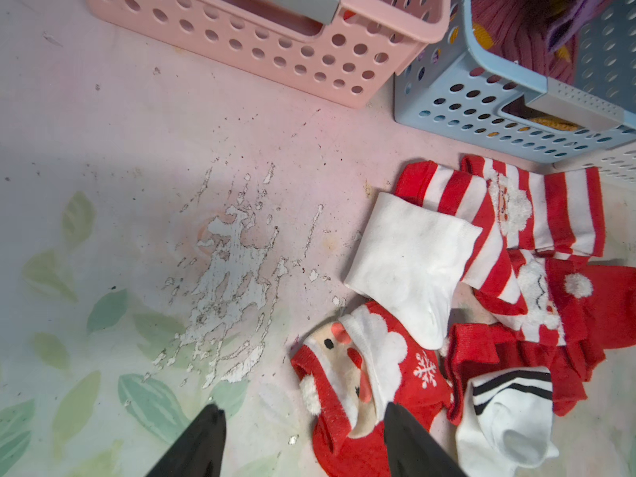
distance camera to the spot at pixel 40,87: 0.157 m
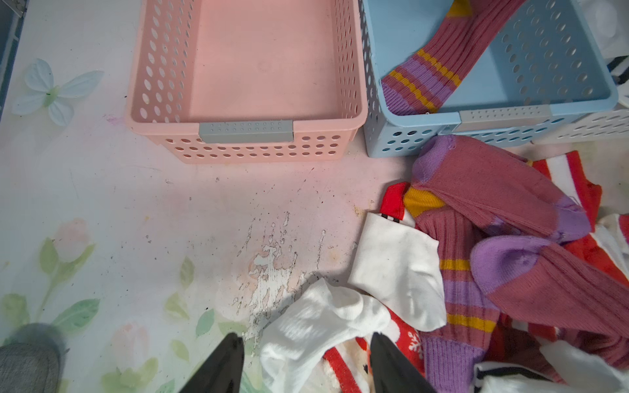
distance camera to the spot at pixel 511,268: 0.198 m
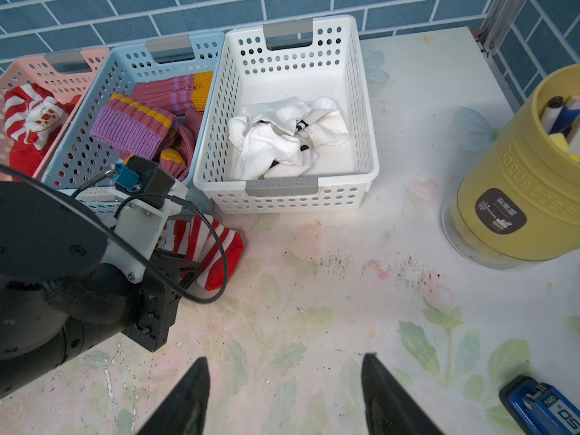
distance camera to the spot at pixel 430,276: 0.298 m
